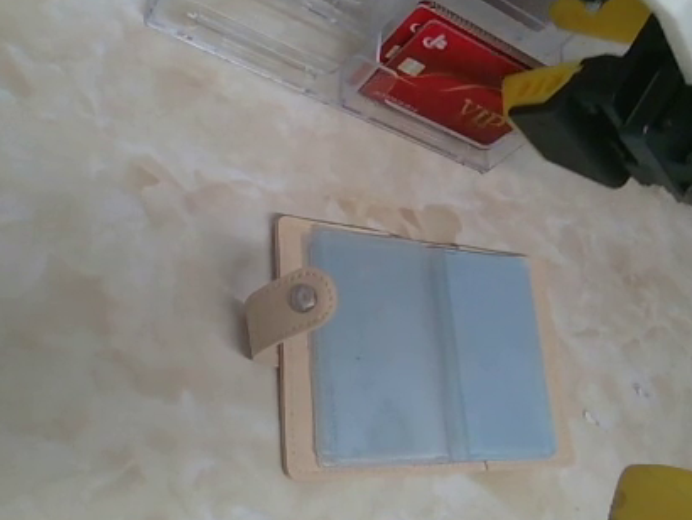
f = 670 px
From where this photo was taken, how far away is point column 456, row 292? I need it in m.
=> 0.312 meters.
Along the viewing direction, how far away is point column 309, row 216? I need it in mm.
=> 290 millimeters.
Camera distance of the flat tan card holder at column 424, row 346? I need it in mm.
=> 291 millimeters.
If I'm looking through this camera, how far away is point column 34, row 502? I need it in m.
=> 0.192 meters.
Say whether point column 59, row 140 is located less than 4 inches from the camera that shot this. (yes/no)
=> No.
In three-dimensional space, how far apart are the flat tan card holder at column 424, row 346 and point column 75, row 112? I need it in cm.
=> 17.1 centimeters.
